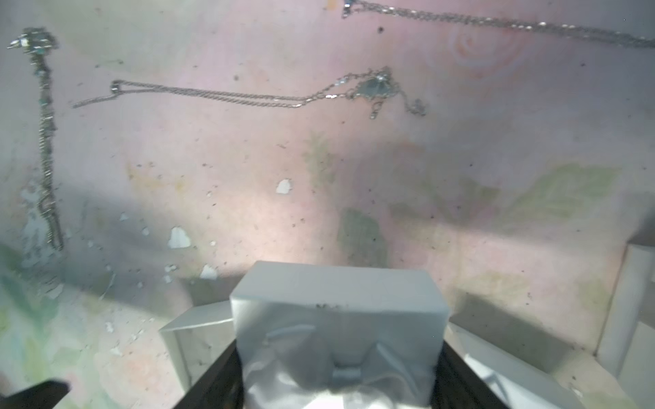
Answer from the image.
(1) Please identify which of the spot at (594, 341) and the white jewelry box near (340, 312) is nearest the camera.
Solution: The white jewelry box near (340, 312).
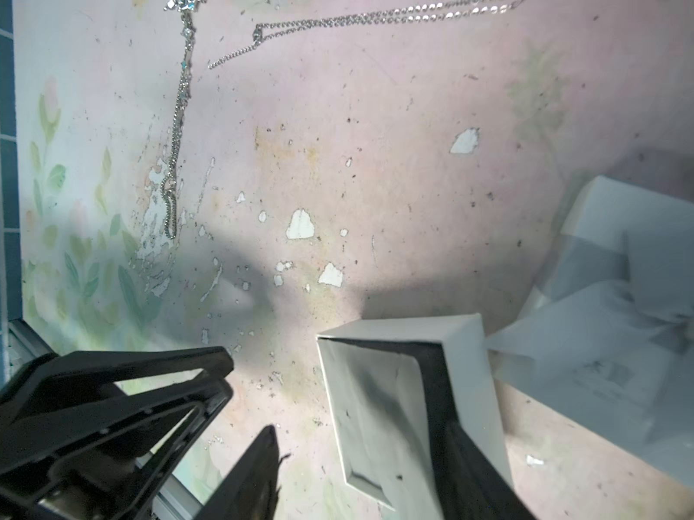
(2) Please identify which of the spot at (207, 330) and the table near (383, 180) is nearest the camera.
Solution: The table near (383, 180).
